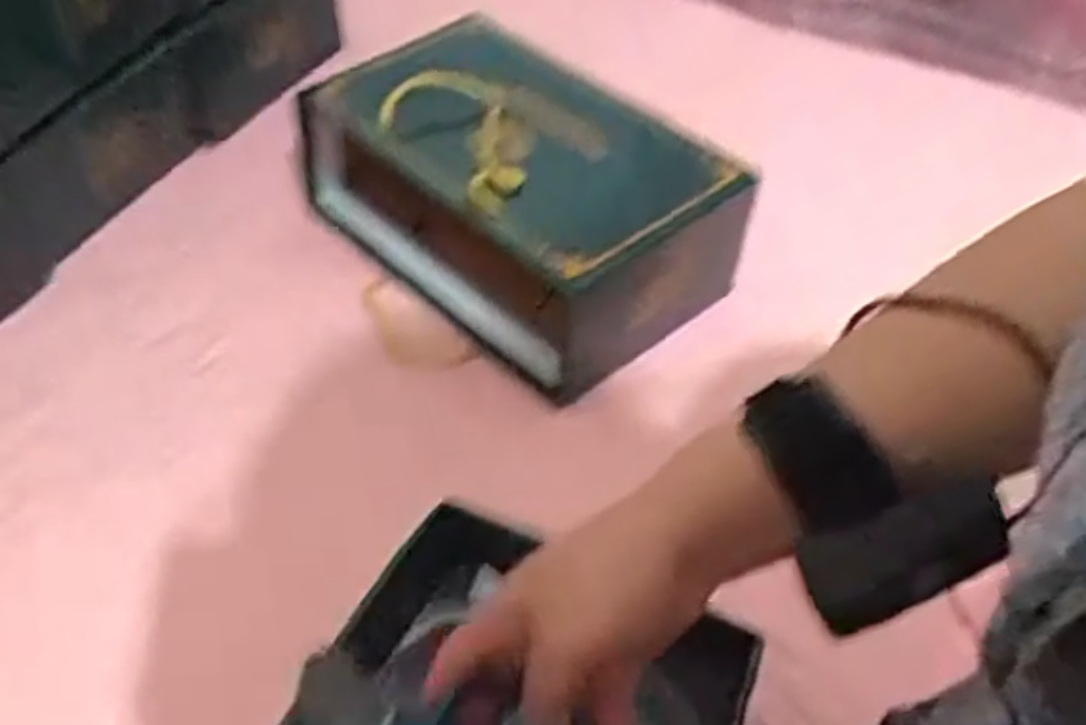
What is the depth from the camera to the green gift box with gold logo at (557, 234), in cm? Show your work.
Opposite edges: (364, 62), (690, 321)
Physical size across the line of sight ≈ 28.4 cm
Apparent size = √((690 - 364)² + (321 - 62)²) = 416 px
Focal length ≈ 1080 px
Distance = focal length · physical size / apparent size = 1080 · 28.4 / 416 = 73.7 cm
